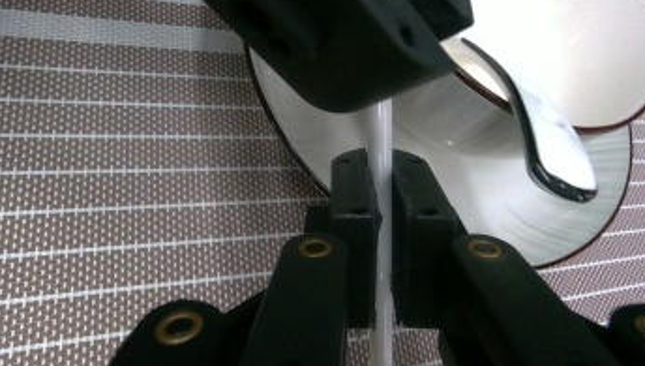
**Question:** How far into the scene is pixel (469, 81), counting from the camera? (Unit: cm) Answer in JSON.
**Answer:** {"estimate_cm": 10.0}

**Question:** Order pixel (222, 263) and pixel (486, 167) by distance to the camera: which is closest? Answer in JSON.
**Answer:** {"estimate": "pixel (222, 263)"}

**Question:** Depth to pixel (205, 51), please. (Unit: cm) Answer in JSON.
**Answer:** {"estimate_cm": 16.2}

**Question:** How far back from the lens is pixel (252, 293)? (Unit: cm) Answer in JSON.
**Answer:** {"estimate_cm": 13.8}

